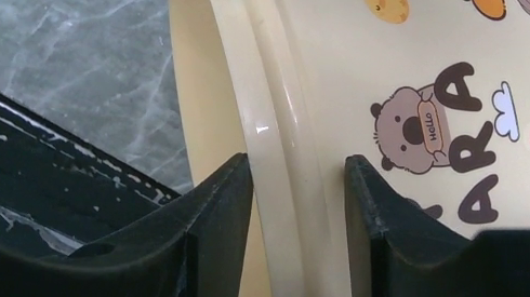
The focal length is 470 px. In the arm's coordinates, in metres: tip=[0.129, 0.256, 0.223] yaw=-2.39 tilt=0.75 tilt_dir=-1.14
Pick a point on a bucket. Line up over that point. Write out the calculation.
Bucket: at (475, 58)
Spot straight below the gripper: (298, 164)
Offset right in the picture ~ 0.067 m
Offset up in the picture ~ 0.032 m
Picture right, in the arm's axes = (cos(yaw), sin(yaw)) = (cos(-2.39), sin(-2.39)) = (-0.731, -0.683)
Picture up, in the arm's axes = (-sin(yaw), cos(yaw)) = (0.683, -0.731)
Move = offset right * picture right + offset up * picture up = 0.067 * (-0.731, -0.683) + 0.032 * (0.683, -0.731) = (-0.027, -0.069) m
Goal = tip + move = (0.129, 0.256) + (-0.027, -0.069) = (0.102, 0.187) m
Length of the move = sqrt((-0.027)**2 + (-0.069)**2) = 0.074 m
Lined up to begin with (within 0.02 m)? 0.074 >= 0.02, so no
